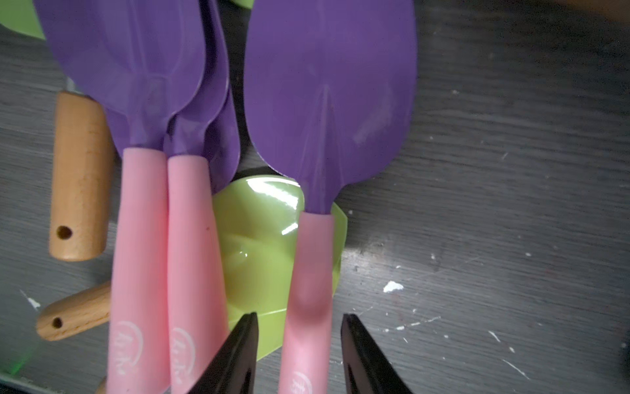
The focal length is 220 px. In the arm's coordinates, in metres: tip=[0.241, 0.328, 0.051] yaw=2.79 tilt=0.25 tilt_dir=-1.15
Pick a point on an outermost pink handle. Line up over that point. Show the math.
Outermost pink handle: pixel (309, 308)
Spot straight below the gripper: (305, 324)
Gap right in the picture ~ 0.002 m
Gap up in the picture ~ 0.009 m
Picture right, in the arm's axes = (cos(yaw), sin(yaw)) = (cos(2.79), sin(2.79)) = (-0.939, 0.344)
Picture up, in the arm's axes = (-sin(yaw), cos(yaw)) = (-0.344, -0.939)
Move = gap right * picture right + gap up * picture up = 0.002 * (-0.939, 0.344) + 0.009 * (-0.344, -0.939) = (-0.005, -0.008) m
Target = tip + move = (0.241, 0.328) + (-0.005, -0.008) = (0.236, 0.320) m
Distance to move = sqrt((-0.005)**2 + (-0.008)**2) = 0.009 m
Lined up before the move (within 0.02 m)? 0.009 < 0.02, so yes
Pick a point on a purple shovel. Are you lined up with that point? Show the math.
Purple shovel: pixel (329, 88)
Spot straight below the gripper: (305, 324)
Gap right in the picture ~ 0.005 m
Gap up in the picture ~ 0.090 m
Picture right, in the arm's axes = (cos(yaw), sin(yaw)) = (cos(2.79), sin(2.79)) = (-0.939, 0.344)
Picture up, in the arm's axes = (-sin(yaw), cos(yaw)) = (-0.344, -0.939)
Move = gap right * picture right + gap up * picture up = 0.005 * (-0.939, 0.344) + 0.090 * (-0.344, -0.939) = (-0.036, -0.083) m
Target = tip + move = (0.241, 0.328) + (-0.036, -0.083) = (0.205, 0.245) m
Distance to move = sqrt((-0.036)**2 + (-0.083)**2) = 0.090 m
Lined up (within 0.02 m)? 0.090 >= 0.02, so no
